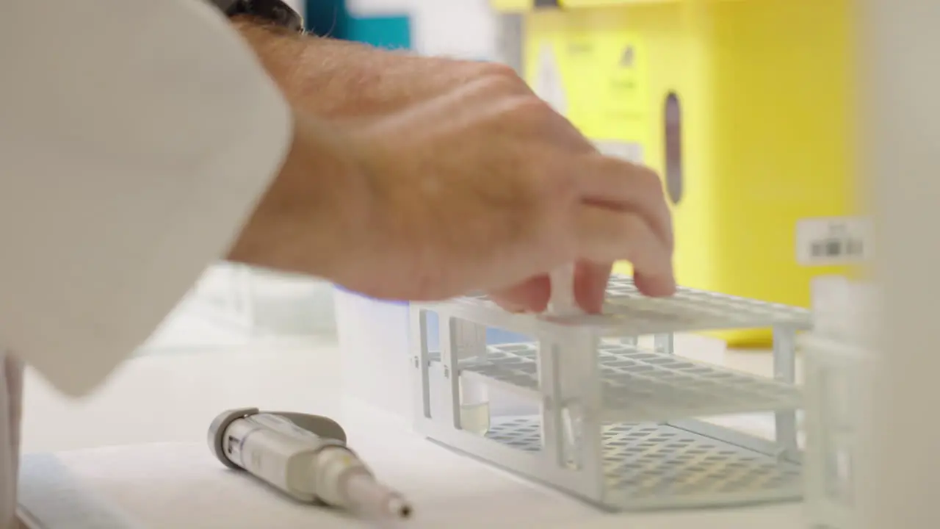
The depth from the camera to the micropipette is 0.967 meters.
